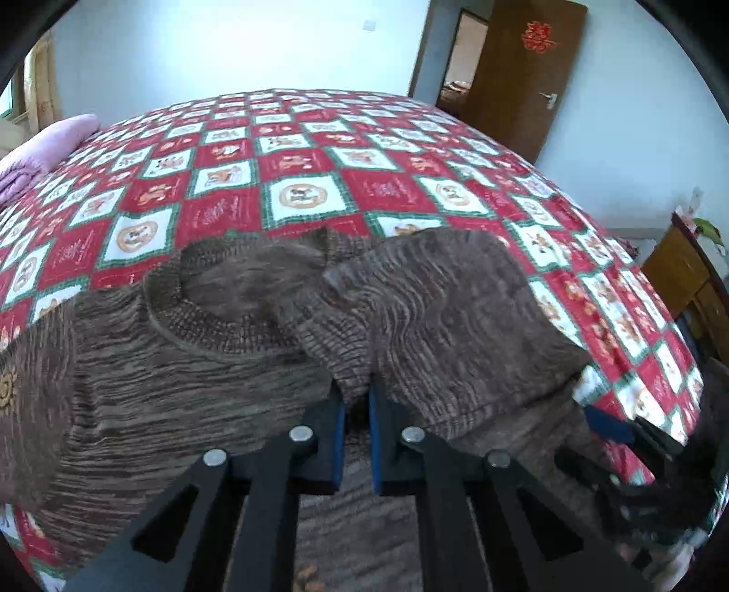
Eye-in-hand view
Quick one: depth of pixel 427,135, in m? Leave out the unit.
0.540
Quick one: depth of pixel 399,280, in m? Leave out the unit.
0.204
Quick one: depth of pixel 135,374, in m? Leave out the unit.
0.136
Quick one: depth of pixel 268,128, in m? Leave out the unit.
0.417
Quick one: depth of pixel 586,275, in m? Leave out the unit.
0.269
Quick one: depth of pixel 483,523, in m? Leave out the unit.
0.054
